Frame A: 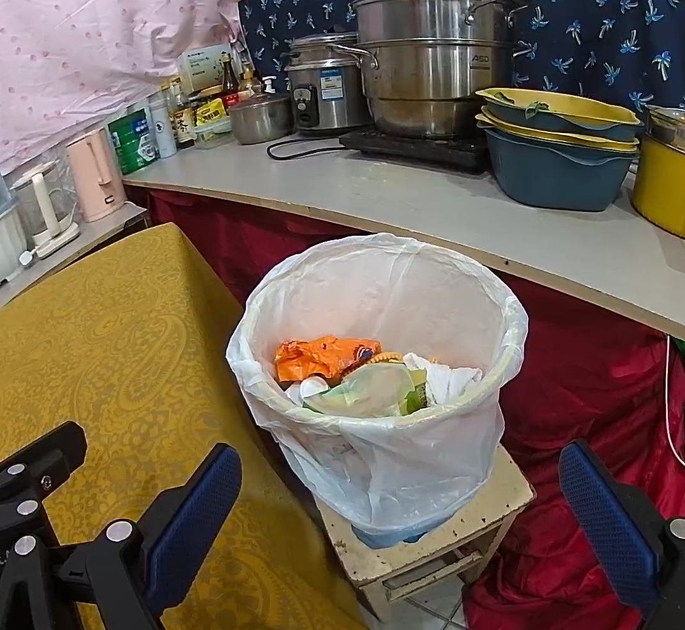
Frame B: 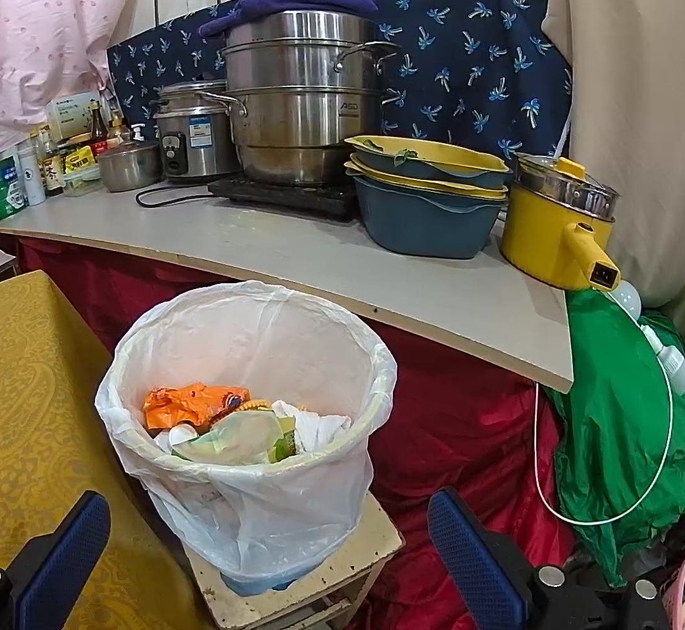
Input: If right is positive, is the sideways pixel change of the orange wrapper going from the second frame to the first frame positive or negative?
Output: positive
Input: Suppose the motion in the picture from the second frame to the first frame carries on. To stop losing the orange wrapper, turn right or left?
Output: right
